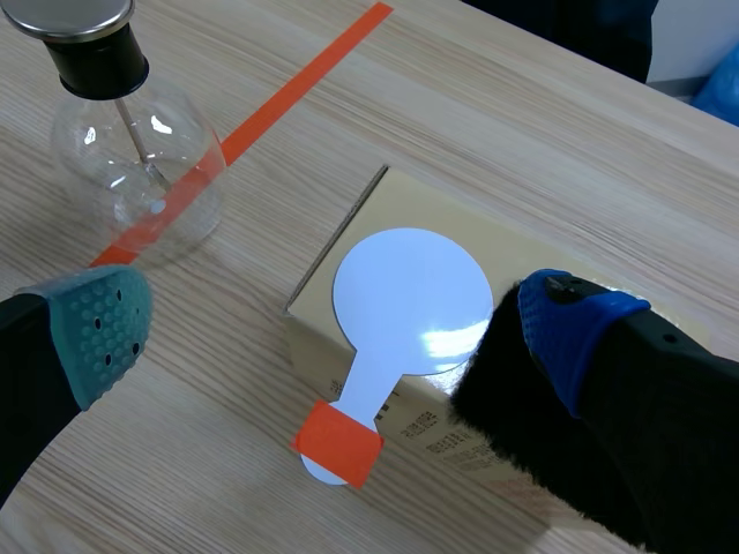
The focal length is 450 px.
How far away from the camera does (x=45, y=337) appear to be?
0.08 m

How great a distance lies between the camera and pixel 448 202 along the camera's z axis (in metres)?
0.23

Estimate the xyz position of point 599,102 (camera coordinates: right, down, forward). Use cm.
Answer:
(22.6, -17.5, 45.4)

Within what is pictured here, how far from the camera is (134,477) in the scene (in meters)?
0.26

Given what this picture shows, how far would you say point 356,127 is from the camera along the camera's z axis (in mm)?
403

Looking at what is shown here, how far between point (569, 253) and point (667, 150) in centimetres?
17.5

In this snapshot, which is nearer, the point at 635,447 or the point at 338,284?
the point at 635,447

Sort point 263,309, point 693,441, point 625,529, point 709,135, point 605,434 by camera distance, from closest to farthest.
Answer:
point 693,441
point 605,434
point 625,529
point 263,309
point 709,135

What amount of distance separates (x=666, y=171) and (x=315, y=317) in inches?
15.18

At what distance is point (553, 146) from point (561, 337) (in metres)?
0.37

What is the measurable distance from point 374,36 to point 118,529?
468mm

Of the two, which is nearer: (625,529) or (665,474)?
(665,474)

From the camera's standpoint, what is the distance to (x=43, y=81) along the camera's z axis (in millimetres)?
393

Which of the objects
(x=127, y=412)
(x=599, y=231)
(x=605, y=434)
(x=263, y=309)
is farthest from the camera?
(x=599, y=231)

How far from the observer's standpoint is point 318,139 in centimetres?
39.2

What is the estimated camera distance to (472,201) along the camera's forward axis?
1.240 feet

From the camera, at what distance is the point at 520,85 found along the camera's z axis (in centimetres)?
45.4

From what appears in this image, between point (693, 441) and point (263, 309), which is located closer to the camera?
point (693, 441)

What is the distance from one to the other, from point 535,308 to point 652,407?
3.9 centimetres

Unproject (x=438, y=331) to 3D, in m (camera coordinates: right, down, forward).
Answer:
(0.027, 0.025, 0.201)

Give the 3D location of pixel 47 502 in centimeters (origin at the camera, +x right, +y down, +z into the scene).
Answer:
(-18.2, 12.7, 24.7)

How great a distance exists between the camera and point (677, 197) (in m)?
0.40

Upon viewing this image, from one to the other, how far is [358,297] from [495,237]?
0.247 ft
